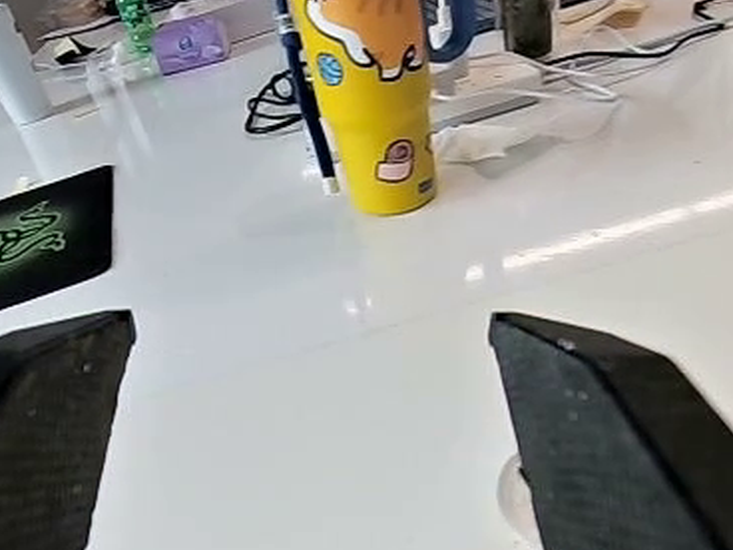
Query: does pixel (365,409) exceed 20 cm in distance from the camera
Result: yep
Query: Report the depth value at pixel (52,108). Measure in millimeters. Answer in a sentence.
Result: Pixel (52,108) is at a depth of 945 mm.
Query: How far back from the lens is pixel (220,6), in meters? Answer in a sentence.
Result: Seen from the camera, pixel (220,6) lies at a depth of 1.018 m.
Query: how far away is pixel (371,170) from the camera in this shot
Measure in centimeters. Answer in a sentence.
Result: In this image, the depth of pixel (371,170) is roughly 43.2 cm.
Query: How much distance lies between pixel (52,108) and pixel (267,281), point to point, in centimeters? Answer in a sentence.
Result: In the real scene, pixel (52,108) and pixel (267,281) are separated by 75.0 cm, point to point.
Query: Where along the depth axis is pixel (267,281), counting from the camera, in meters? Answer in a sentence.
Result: Measured from the camera, pixel (267,281) is 0.410 m away.
